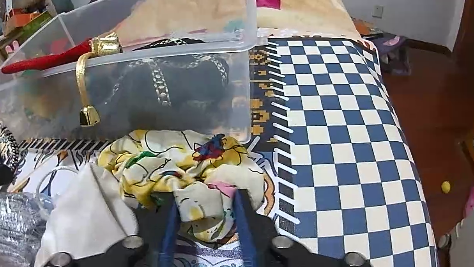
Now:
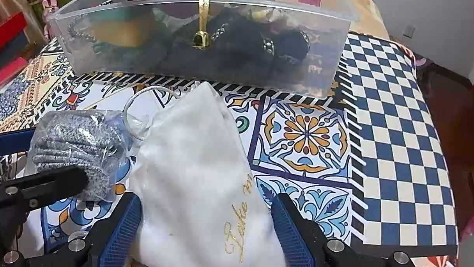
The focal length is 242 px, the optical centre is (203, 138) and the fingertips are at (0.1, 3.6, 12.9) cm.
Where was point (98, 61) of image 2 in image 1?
[31, 126]
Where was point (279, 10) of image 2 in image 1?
[156, 60]
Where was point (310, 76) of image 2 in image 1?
[233, 113]
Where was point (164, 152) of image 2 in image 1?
[55, 242]
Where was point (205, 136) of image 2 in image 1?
[87, 222]
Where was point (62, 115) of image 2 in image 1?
out of view
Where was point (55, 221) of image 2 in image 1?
out of view
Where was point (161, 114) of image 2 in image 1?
[58, 199]
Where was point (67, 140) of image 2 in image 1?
out of view
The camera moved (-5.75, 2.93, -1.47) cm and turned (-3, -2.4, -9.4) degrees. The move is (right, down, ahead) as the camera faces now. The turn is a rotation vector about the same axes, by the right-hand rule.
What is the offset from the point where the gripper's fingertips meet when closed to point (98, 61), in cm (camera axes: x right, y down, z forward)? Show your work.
Same point in image 1: (31, 126)
Lens distortion: too large to triangulate
Depth by eye ≈ 21.4 cm
Right of the camera ≈ -10.4 cm
Down from the camera ≈ -7.6 cm
From the fingertips = (right, down, depth) - fingertips = (-10.4, -7.6, 21.4) - (0.1, 3.6, 12.9) = (-10.5, -11.2, 8.5) cm
If I closed now, would that point be between the fingertips? no
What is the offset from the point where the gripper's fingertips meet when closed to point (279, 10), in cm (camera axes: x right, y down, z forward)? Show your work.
Same point in image 1: (156, 60)
Lens distortion: too large to triangulate
Depth by eye ≈ 12.2 cm
Right of the camera ≈ 4.4 cm
Down from the camera ≈ -7.5 cm
From the fingertips = (right, down, depth) - fingertips = (4.4, -7.5, 12.2) - (0.1, 3.6, 12.9) = (4.3, -11.1, -0.7) cm
If I closed now, would that point be between the fingertips? no
